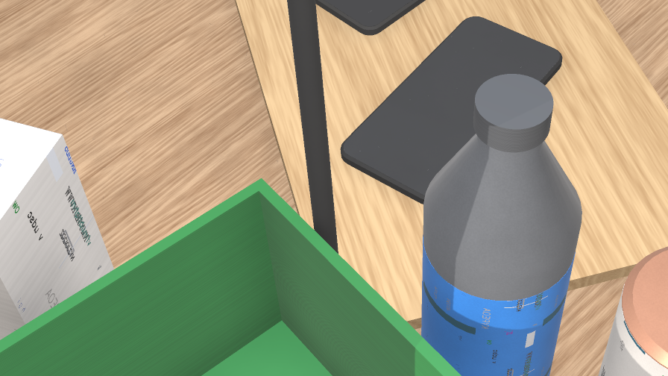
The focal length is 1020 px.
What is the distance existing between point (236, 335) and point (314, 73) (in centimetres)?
20.9

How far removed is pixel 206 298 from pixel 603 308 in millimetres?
228

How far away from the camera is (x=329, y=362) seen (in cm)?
55.5

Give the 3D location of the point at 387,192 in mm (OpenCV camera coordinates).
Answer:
(33, 3, 634)

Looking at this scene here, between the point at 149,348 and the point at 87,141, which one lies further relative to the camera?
the point at 87,141

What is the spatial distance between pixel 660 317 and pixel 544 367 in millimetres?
73

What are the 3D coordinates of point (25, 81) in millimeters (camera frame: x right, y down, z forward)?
(-221, -76, 733)

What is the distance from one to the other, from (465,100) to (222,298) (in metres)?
0.229

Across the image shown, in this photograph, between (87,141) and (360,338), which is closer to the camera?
(360,338)

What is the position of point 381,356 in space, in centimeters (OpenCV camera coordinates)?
(2.2, 7.9, 47.9)

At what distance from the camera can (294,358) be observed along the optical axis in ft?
1.875

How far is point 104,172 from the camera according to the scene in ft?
2.207

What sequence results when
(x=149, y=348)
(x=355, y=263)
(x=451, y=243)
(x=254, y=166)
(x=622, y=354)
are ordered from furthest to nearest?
(x=254, y=166)
(x=355, y=263)
(x=149, y=348)
(x=622, y=354)
(x=451, y=243)

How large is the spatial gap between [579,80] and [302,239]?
0.288 m

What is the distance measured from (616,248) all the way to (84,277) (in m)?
0.303

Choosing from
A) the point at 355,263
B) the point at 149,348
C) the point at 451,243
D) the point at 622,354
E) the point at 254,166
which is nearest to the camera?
the point at 451,243

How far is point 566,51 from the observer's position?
70.6 cm

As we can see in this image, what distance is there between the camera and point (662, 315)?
1.482 feet

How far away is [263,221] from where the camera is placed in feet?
1.694

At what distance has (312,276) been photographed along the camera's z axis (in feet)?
1.639

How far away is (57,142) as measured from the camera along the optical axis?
1.540 feet

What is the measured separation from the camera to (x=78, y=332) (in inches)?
18.67

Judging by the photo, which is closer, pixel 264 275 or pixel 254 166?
pixel 264 275
